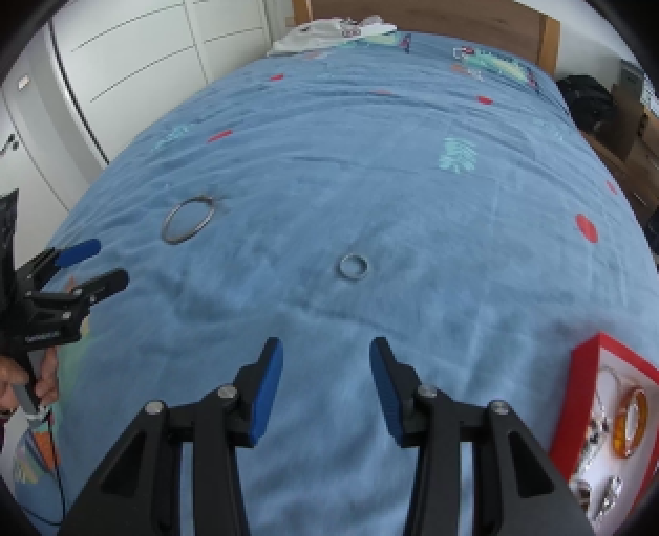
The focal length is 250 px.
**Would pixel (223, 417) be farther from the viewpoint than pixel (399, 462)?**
nope

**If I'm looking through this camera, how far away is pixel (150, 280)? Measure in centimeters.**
20.1 centimetres

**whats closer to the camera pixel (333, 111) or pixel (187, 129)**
pixel (333, 111)

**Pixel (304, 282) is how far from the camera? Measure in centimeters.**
17.9 centimetres

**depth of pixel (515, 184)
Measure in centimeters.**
22.3 centimetres

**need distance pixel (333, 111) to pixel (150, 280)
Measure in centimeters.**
34.2 centimetres

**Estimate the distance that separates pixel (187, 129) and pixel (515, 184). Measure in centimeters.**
57.1 centimetres

